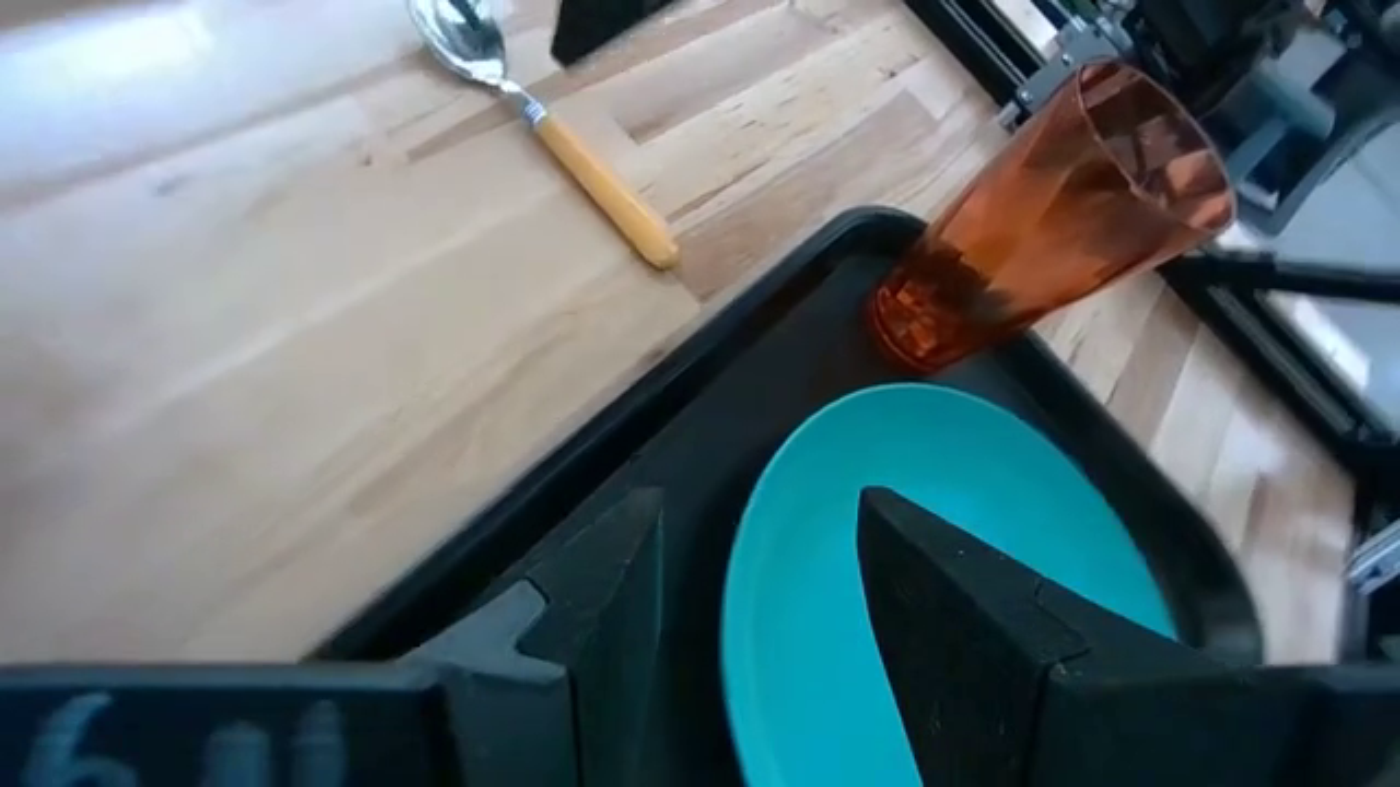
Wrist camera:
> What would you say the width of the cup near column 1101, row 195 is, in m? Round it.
about 0.08 meters
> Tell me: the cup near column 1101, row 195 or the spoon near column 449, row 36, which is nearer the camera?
the cup
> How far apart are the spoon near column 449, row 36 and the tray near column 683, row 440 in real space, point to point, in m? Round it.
about 0.23 meters
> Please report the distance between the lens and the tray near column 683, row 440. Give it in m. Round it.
about 0.32 meters
